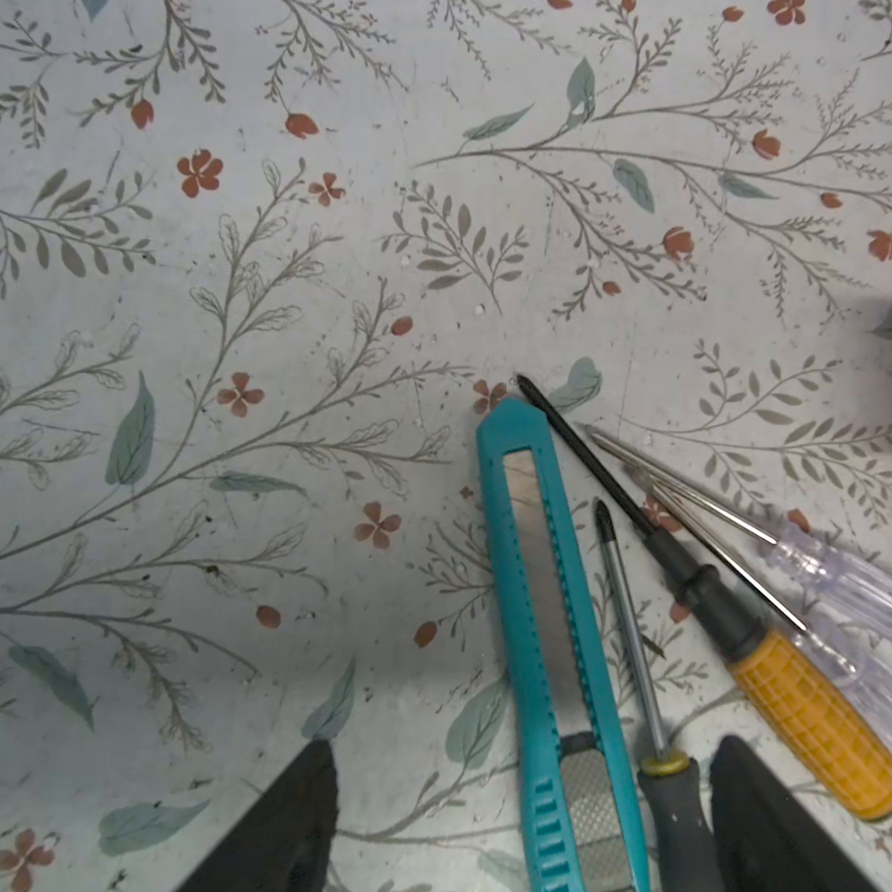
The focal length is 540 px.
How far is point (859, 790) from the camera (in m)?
0.15
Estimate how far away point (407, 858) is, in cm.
16.2
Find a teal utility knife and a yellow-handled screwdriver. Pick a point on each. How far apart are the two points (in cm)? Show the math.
Teal utility knife: pixel (582, 829), depth ≈ 15.3 cm
Yellow-handled screwdriver: pixel (791, 692), depth ≈ 15.7 cm
Gap in the image plane ≈ 7.0 cm
Depth gap = 15.7 − 15.3 = 0.4 cm
Distance = √(gap in the image plane² + depth gap²) = √(7.0² + 0.4²) = 7.0 cm
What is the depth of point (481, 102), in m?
0.20
